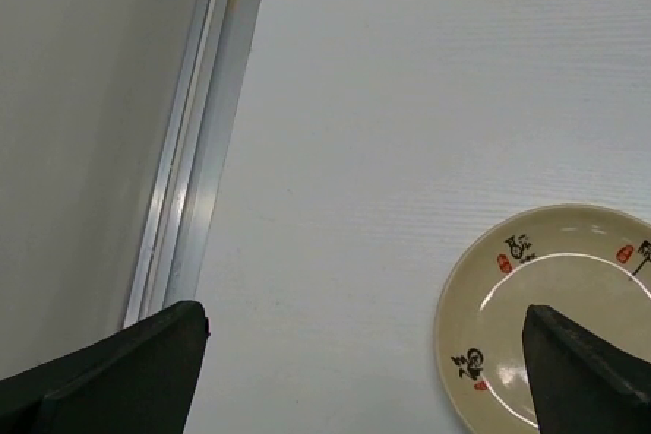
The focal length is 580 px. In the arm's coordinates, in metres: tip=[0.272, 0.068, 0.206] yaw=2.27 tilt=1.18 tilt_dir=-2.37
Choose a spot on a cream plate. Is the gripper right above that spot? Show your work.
Cream plate: pixel (597, 284)
Spot straight below the gripper: (436, 377)
Error right in the picture ≈ 0.094 m
Error up in the picture ≈ 0.049 m
Picture right, in the arm's axes = (cos(yaw), sin(yaw)) = (cos(2.27), sin(2.27)) = (-0.644, 0.765)
Picture up, in the arm's axes = (-sin(yaw), cos(yaw)) = (-0.765, -0.644)
Move = error right × picture right + error up × picture up = 0.094 × (-0.644, 0.765) + 0.049 × (-0.765, -0.644) = (-0.098, 0.040) m
Target = tip + move = (0.272, 0.068) + (-0.098, 0.040) = (0.174, 0.108) m
Distance to move = √((-0.098)² + 0.040²) = 0.106 m
Lined up (within 0.02 m)? 0.106 ≥ 0.02, so no
